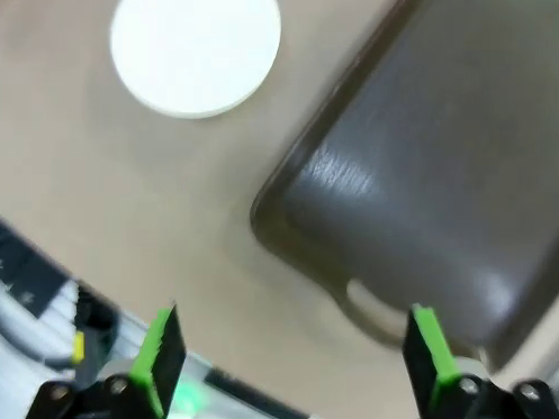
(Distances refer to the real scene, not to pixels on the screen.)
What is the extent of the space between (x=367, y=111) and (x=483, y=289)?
0.634ft

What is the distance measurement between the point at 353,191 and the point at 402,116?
7.1 centimetres

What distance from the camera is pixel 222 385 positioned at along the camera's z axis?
50.6 cm

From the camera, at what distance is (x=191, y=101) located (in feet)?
0.83

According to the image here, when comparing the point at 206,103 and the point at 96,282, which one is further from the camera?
the point at 96,282

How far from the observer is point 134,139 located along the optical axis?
30.5 cm

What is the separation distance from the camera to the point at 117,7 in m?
0.28

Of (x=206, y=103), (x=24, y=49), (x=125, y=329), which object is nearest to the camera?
(x=206, y=103)

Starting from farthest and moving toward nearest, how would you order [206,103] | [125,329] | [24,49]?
[125,329]
[24,49]
[206,103]

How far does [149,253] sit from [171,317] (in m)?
0.20

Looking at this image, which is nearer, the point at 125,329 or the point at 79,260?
the point at 79,260

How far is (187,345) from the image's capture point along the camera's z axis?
1.114ft

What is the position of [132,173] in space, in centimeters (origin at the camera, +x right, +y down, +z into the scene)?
(-11.7, -2.8, 31.0)

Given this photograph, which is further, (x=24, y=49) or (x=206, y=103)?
(x=24, y=49)

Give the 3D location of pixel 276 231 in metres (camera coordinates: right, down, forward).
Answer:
(-0.003, 0.017, 0.309)

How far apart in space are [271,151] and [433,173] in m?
0.13

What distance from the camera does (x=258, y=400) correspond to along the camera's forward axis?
1.652 feet

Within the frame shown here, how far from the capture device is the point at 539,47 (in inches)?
11.65

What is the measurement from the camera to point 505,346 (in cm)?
33.7

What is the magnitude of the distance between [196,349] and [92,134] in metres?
0.20

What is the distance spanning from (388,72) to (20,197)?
328 millimetres

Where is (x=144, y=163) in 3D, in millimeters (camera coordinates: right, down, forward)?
(-107, -36, 309)

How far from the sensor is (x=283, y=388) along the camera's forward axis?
13.81 inches
